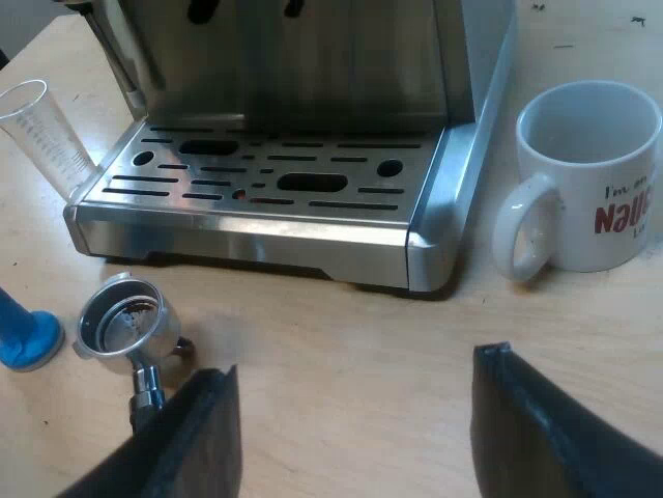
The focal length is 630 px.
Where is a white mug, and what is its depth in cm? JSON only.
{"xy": [591, 176], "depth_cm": 35.8}
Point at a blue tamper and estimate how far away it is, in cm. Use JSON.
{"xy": [26, 338], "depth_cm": 47.9}
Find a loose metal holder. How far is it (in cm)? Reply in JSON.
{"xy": [122, 320], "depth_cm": 43.3}
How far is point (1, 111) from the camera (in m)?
0.554
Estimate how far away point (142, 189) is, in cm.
51.2
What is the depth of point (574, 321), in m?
0.400
